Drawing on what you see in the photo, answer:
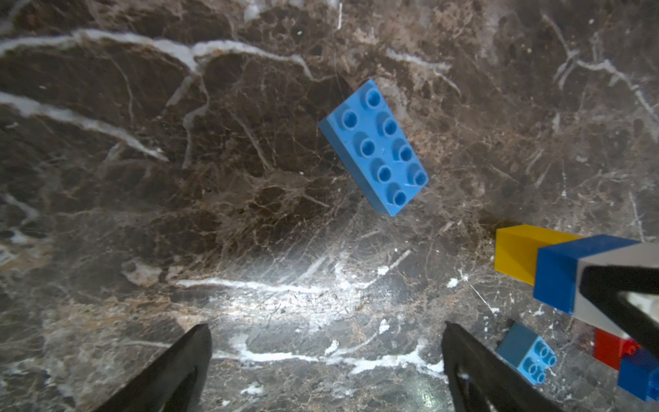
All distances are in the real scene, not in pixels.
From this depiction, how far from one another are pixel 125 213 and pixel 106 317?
0.05m

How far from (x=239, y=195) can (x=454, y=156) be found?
0.475 feet

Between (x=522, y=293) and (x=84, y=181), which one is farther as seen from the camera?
(x=522, y=293)

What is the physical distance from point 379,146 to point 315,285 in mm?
87

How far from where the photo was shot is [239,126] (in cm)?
12.0

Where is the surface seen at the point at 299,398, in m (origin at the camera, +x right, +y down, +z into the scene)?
(-0.020, 0.120, 0.153)

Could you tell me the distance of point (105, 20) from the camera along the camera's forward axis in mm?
99

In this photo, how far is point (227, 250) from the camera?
0.415 ft

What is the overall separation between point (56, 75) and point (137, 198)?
0.06m

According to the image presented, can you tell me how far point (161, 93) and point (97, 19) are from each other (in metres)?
0.03

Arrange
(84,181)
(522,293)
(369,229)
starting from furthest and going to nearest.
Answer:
(522,293)
(369,229)
(84,181)

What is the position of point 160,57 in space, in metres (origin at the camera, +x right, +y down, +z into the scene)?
(-0.078, -0.065, 0.106)

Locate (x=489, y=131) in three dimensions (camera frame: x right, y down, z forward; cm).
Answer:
(11.7, -5.1, 17.1)

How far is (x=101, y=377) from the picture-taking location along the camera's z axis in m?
0.12

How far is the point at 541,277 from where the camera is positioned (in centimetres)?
14.8

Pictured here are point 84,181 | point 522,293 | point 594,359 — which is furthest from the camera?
point 594,359

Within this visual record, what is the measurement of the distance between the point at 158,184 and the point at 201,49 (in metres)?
0.07

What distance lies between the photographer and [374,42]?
13.6 cm

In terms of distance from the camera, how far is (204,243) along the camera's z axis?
0.12m

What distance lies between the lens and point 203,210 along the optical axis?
0.12 meters

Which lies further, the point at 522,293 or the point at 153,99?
the point at 522,293

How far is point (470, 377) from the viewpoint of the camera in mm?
78

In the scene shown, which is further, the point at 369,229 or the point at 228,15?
the point at 369,229
